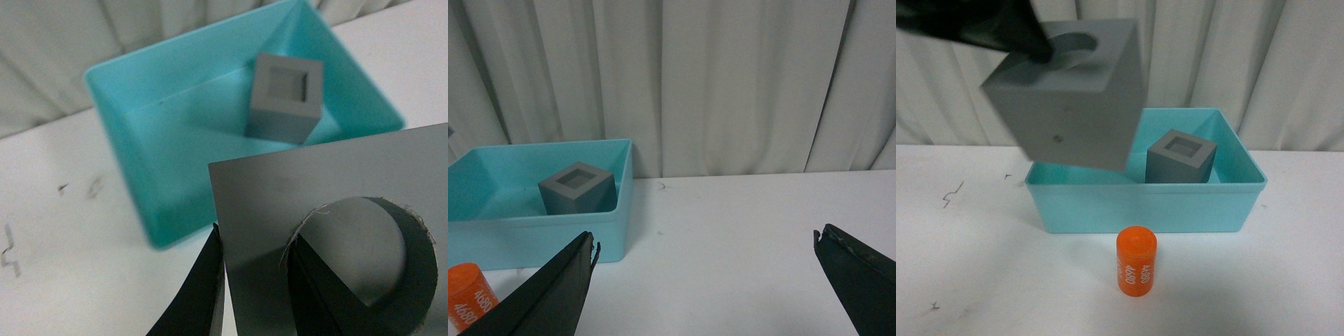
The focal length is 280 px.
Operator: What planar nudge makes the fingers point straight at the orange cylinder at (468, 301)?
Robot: left by 23.2 cm and down by 20.5 cm
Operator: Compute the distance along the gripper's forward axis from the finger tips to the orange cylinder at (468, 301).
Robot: 11.4 cm
